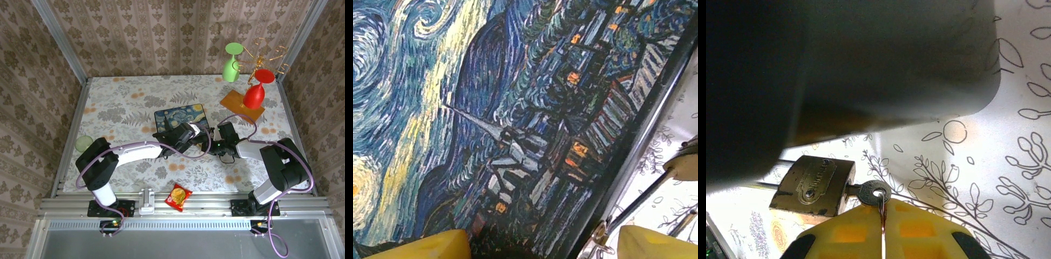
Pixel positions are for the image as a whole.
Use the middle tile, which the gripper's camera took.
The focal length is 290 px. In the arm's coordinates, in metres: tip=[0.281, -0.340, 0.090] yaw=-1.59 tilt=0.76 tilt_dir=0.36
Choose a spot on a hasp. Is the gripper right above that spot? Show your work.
Hasp: pixel (593, 246)
Spot straight below the gripper: (543, 242)
Offset right in the picture ≈ 0.016 m
Offset up in the picture ≈ -0.002 m
Picture right, in the arm's axes = (cos(yaw), sin(yaw)) = (cos(-1.59), sin(-1.59)) = (-0.019, -1.000)
Picture up, in the arm's axes = (-sin(yaw), cos(yaw)) = (1.000, -0.019)
Move = offset right × picture right + offset up × picture up = 0.016 × (-0.019, -1.000) + (-0.002) × (1.000, -0.019) = (-0.002, -0.016) m
Target = tip + move = (0.281, -0.340) + (-0.002, -0.016) = (0.279, -0.356) m
Distance to move = √((-0.002)² + (-0.016)²) = 0.016 m
Lined up (within 0.02 m)? 0.016 < 0.02, so yes
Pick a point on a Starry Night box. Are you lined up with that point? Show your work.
Starry Night box: pixel (484, 93)
Spot straight below the gripper: (543, 242)
Offset right in the picture ≈ -0.018 m
Offset up in the picture ≈ 0.051 m
Picture right, in the arm's axes = (cos(yaw), sin(yaw)) = (cos(-1.59), sin(-1.59)) = (-0.019, -1.000)
Picture up, in the arm's axes = (-sin(yaw), cos(yaw)) = (1.000, -0.019)
Move = offset right × picture right + offset up × picture up = -0.018 × (-0.019, -1.000) + 0.051 × (1.000, -0.019) = (0.051, 0.017) m
Target = tip + move = (0.281, -0.340) + (0.051, 0.017) = (0.332, -0.323) m
Distance to move = √(0.051² + 0.017²) = 0.054 m
Lined up (within 0.02 m)? 0.054 ≥ 0.02, so no
